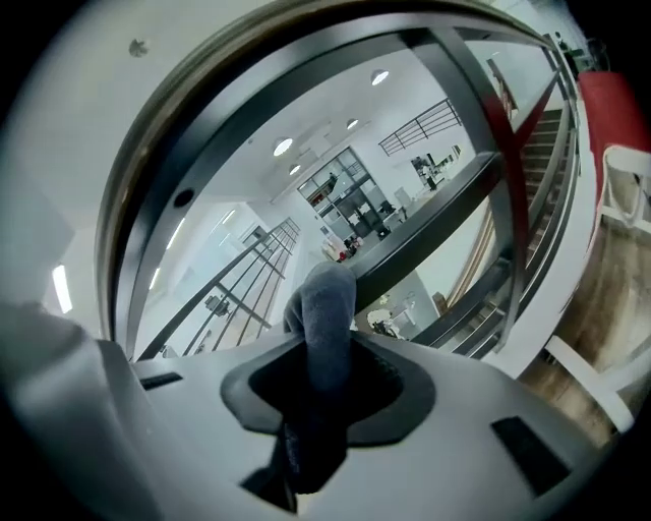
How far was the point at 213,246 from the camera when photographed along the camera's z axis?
4.718 metres

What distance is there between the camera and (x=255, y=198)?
4813 millimetres

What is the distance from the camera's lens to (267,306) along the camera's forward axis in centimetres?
209.0

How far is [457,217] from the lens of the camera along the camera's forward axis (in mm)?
140

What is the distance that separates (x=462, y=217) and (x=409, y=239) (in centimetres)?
7.5

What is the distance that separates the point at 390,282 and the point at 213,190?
3.520 m

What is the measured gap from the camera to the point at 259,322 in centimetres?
175.0

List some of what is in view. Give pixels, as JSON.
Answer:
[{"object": "handrail", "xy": [204, 103]}, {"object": "cloth", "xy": [323, 310]}]

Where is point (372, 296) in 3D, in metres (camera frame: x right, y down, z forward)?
(0.045, 0.040, 0.145)

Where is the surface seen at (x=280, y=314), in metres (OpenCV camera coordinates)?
(-0.622, 0.789, 1.945)

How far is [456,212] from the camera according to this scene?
0.455 feet

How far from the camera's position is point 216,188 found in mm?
2602

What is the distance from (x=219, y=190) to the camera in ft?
8.838
